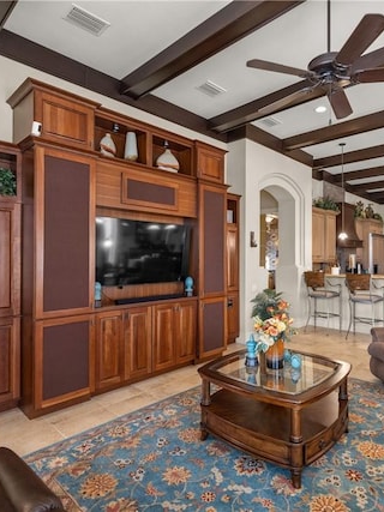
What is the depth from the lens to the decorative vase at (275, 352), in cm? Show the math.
Edge pixels: (278, 339), (275, 369)
True span across the view ≈ 25.8 cm
Span in the image = √((278 − 275)² + (369 − 339)²) = 30 px
Focal length ≈ 330 px
Distance = focal length × true span ÷ span in the image = 330 × 25.8 ÷ 30 = 283.8 cm
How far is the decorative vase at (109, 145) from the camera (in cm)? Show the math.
Edge pixels: (108, 132), (108, 156)
True span across the view ≈ 26.5 cm
Span in the image = 156 − 132 = 24 px
Distance = focal length × true span ÷ span in the image = 330 × 26.5 ÷ 24 = 364.4 cm
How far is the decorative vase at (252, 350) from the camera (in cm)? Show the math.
Edge pixels: (250, 334), (252, 367)
True span across the view ≈ 28.2 cm
Span in the image = √((252 − 250)² + (367 − 334)²) = 33 px
Distance = focal length × true span ÷ span in the image = 330 × 28.2 ÷ 33 = 282.0 cm
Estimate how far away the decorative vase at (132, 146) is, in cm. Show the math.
Edge pixels: (131, 131), (131, 161)
True span across the view ≈ 35.1 cm
Span in the image = 161 − 131 = 30 px
Distance = focal length × true span ÷ span in the image = 330 × 35.1 ÷ 30 = 386.1 cm
